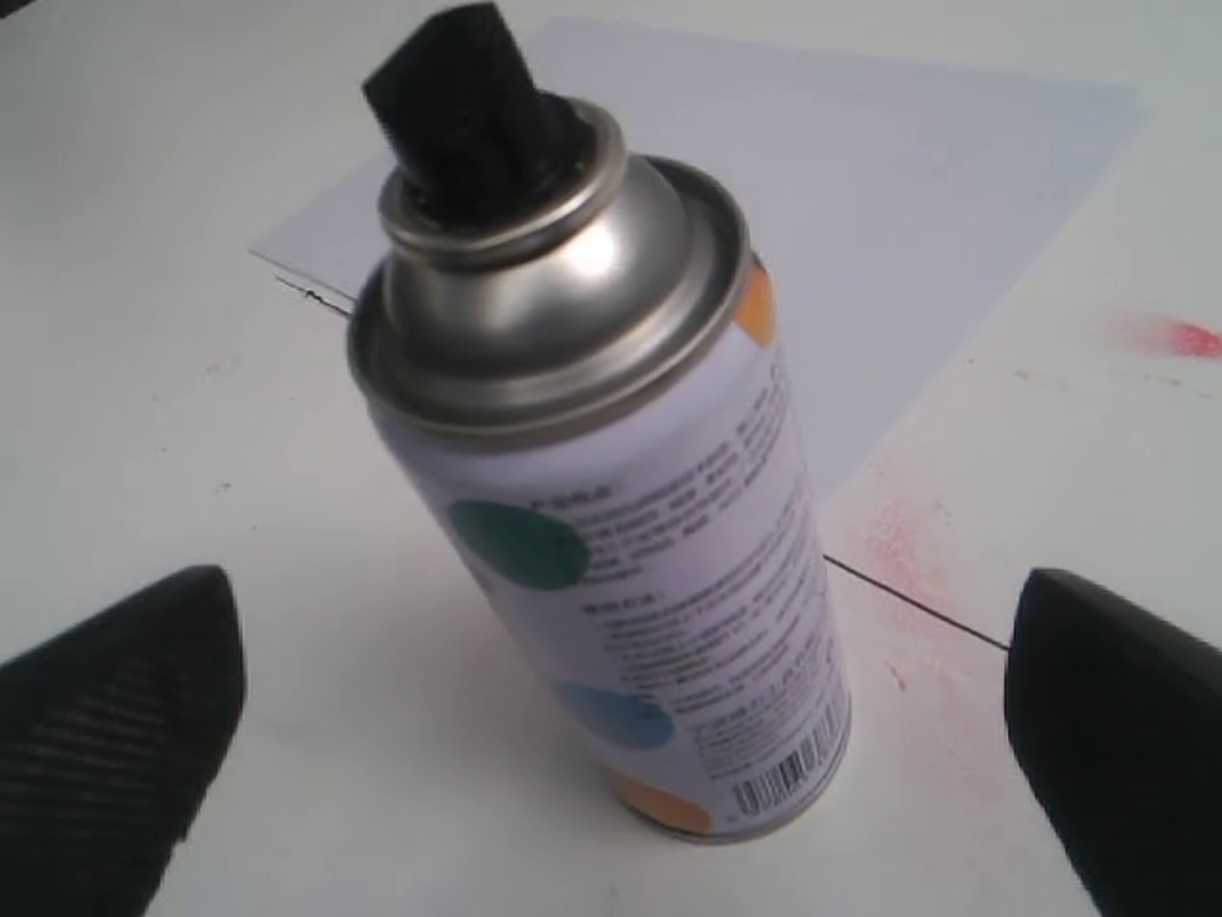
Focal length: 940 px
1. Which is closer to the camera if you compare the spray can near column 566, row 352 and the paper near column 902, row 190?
spray can
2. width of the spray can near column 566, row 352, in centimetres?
5.5
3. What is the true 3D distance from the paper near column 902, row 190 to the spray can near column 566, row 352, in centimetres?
26.3
